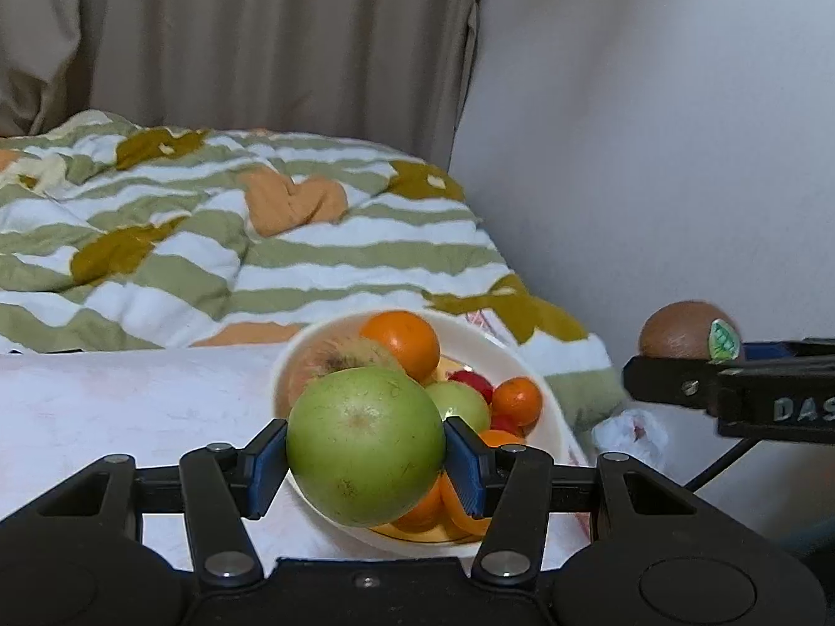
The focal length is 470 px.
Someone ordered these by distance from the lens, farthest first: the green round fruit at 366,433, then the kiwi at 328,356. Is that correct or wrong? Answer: wrong
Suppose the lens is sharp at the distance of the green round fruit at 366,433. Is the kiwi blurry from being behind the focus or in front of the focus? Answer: behind the focus
